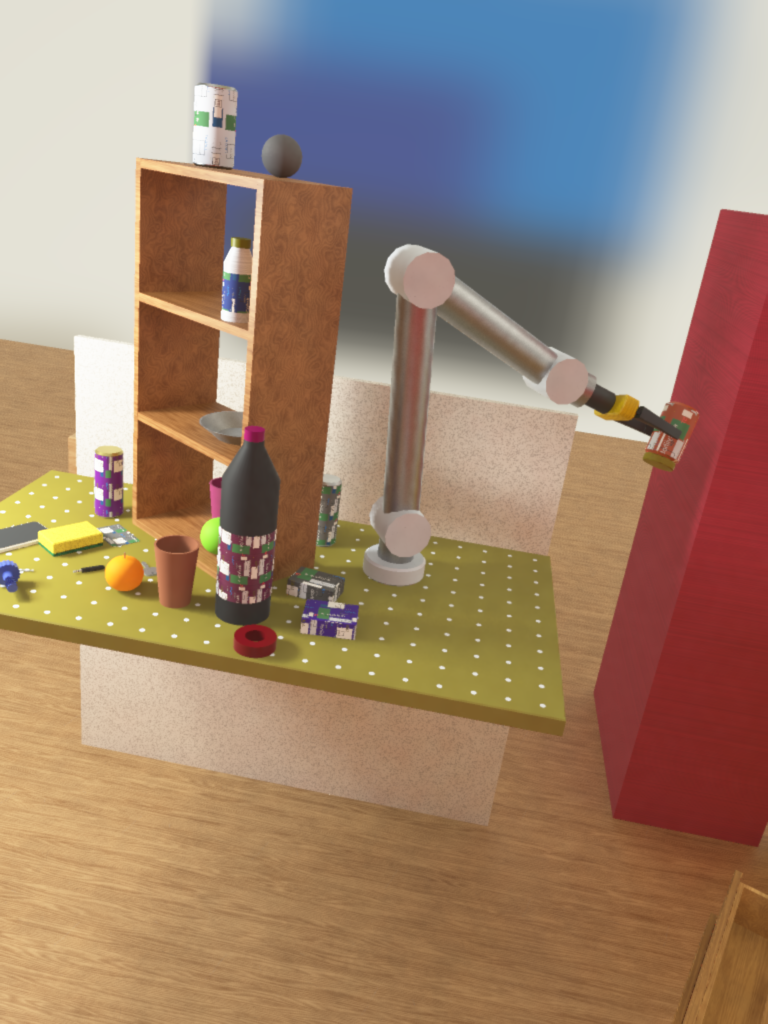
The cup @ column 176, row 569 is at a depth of 1.31 m.
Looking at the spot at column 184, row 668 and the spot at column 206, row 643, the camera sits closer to the spot at column 206, row 643.
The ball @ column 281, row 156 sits 1.28 m from the camera.
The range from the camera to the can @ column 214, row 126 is 1.33 m.
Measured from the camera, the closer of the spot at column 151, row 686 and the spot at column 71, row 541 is the spot at column 71, row 541.
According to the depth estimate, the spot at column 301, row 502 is 1.45 m from the camera.
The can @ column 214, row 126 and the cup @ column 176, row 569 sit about 0.70 m from each other.
